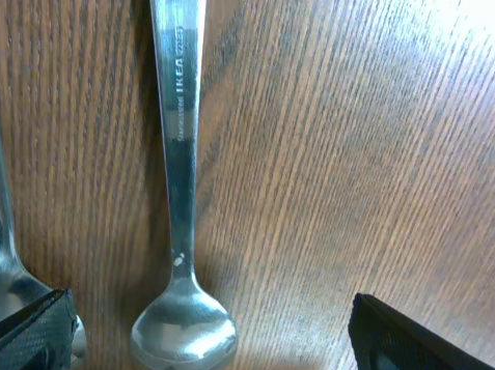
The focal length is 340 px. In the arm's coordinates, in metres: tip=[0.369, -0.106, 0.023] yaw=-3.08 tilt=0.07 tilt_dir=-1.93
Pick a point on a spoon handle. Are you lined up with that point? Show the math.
Spoon handle: pixel (176, 68)
Spot straight below the gripper: (207, 249)
Offset right in the image ≈ -0.009 m
Offset up in the image ≈ 0.063 m
Image right, in the arm's axes = (cos(yaw), sin(yaw)) = (cos(-3.08), sin(-3.08)) = (-0.998, -0.062)
Image up, in the arm's axes = (-sin(yaw), cos(yaw)) = (0.062, -0.998)
Move = offset right × image right + offset up × image up = -0.009 × (-0.998, -0.062) + 0.063 × (0.062, -0.998) = (0.013, -0.062) m
New position = tip + move = (0.369, -0.106) + (0.013, -0.062) = (0.382, -0.168) m
Distance to move = √(0.013² + (-0.062)²) = 0.063 m
Lined up (within 0.02 m)? 0.063 ≥ 0.02, so no
